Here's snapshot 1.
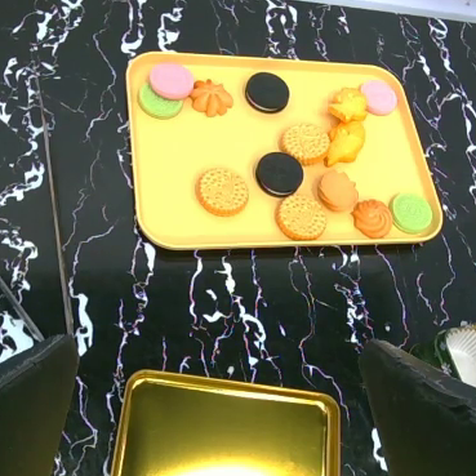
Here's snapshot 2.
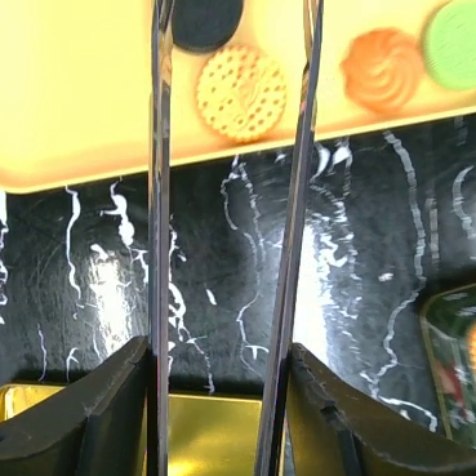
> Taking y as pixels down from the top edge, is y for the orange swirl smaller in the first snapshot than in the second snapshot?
no
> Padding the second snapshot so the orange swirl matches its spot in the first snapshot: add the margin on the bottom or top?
top
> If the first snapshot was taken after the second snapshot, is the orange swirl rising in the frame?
no
